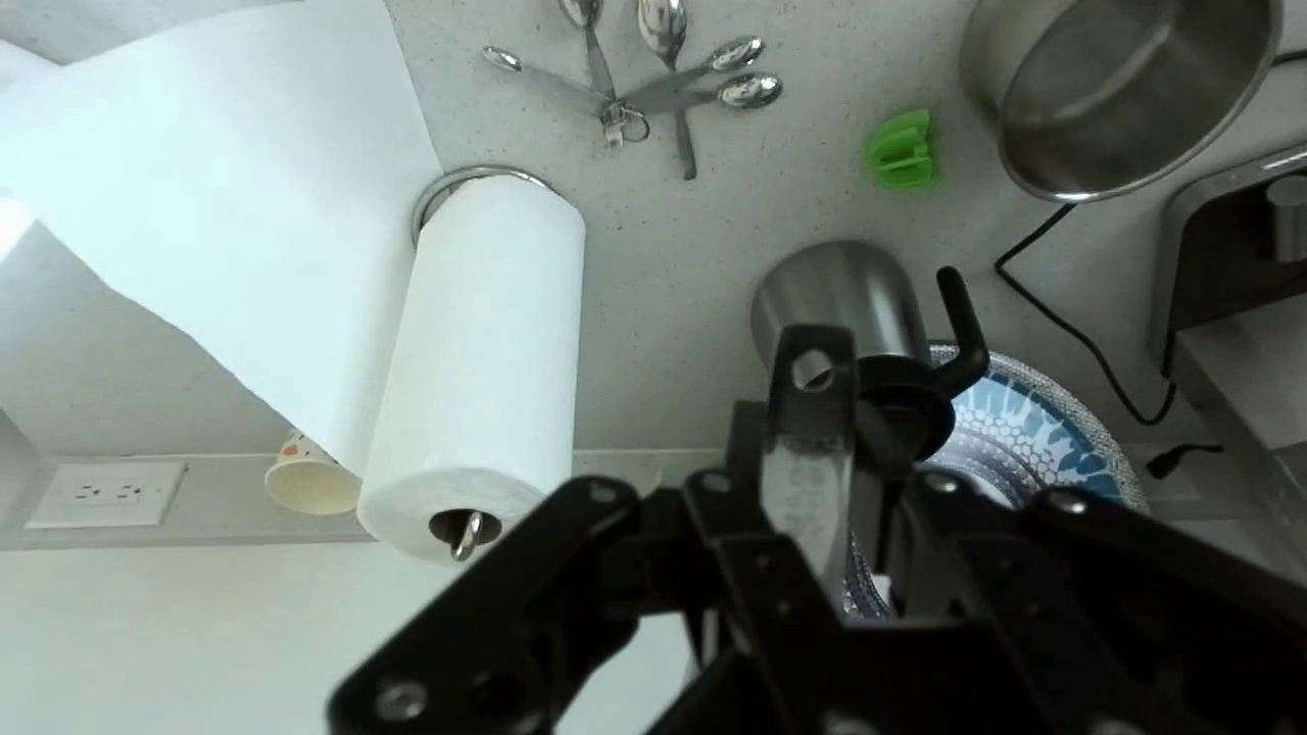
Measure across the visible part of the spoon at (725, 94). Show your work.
Actual span ≈ 10.9 cm
Opposite edges: (638, 109), (782, 85)
Apparent span = √((782 - 638)² + (109 - 85)²) = 146 px
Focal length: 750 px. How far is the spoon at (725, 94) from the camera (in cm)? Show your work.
Distance = focal length · actual span / apparent span = 750 · 10.9 / 146 = 56.0 cm
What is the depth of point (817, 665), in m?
0.08
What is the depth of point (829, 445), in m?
0.15
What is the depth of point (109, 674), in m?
0.69
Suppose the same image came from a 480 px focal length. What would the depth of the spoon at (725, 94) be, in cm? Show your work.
Distance = focal length · actual span / apparent span = 480 · 10.9 / 146 = 35.8 cm
